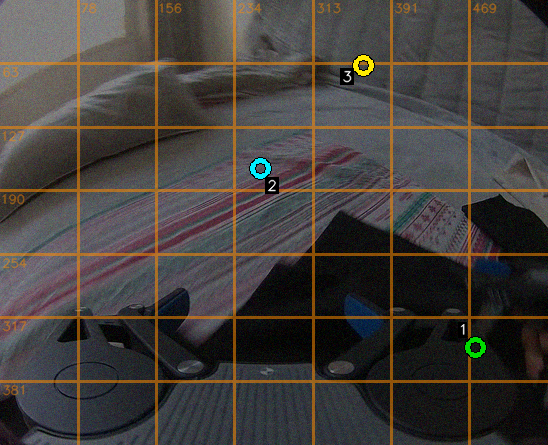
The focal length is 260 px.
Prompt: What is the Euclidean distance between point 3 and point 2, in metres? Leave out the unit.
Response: 0.797

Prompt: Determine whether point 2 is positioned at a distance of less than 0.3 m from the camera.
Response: No.

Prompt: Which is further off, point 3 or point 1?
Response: point 3

